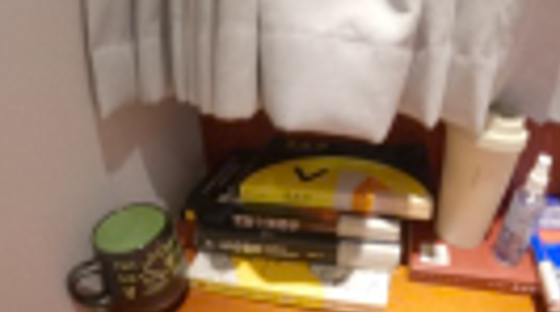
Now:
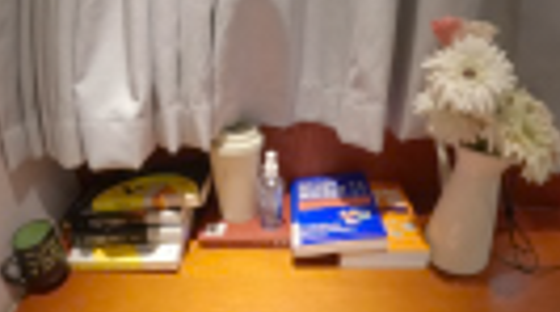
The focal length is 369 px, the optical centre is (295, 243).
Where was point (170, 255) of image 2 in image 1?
[375, 289]
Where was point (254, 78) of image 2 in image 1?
[531, 42]
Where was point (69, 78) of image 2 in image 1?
out of view
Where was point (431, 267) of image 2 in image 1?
out of view
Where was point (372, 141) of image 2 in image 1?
out of view
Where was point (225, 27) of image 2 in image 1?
out of view
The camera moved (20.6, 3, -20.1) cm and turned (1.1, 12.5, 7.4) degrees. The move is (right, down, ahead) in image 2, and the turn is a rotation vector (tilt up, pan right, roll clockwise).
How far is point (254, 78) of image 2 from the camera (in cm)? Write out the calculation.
Match in image 1: (531, 42)
Lens distortion: too large to triangulate
Depth ≈ 51.6 cm
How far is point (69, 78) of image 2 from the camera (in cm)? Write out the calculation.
Match in image 1: out of view, so can't triangulate
Depth ≈ 38.4 cm
